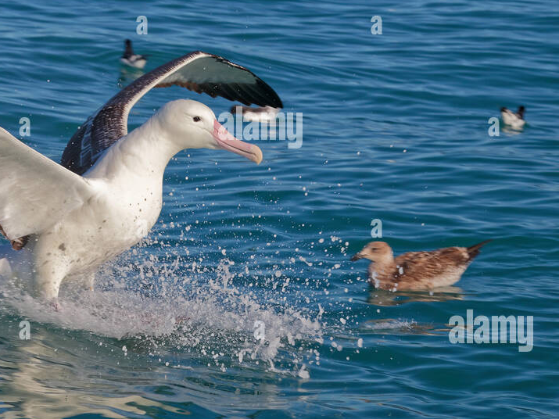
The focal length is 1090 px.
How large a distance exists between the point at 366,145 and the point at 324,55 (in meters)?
4.71

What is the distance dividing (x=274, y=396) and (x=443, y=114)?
9142 millimetres

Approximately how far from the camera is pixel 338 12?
922 inches

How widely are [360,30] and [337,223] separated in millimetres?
10083

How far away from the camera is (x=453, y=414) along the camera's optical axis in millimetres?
8433

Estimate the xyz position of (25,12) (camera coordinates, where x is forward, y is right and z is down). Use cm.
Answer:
(2172, -512, -396)

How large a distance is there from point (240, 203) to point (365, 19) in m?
10.8

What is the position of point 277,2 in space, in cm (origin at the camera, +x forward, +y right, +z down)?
(2371, -5, -453)

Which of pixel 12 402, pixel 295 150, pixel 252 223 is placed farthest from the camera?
pixel 295 150

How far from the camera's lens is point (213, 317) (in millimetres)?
10025

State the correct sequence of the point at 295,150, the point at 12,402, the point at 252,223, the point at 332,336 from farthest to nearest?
the point at 295,150 → the point at 252,223 → the point at 332,336 → the point at 12,402

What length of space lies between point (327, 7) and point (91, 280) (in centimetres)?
1467

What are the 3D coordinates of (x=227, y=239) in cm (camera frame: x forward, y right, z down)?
(1219, -59, 34)

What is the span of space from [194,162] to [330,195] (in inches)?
93.5

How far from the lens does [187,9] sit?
22.8m

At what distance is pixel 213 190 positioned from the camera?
542 inches

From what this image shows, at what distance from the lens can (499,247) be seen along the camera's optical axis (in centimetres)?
1206

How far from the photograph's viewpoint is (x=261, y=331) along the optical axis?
975 centimetres

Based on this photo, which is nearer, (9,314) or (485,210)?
(9,314)

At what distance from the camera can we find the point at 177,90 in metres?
19.0

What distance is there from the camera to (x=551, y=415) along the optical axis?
27.7ft

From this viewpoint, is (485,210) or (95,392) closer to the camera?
(95,392)

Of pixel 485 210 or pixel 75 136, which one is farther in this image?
pixel 485 210
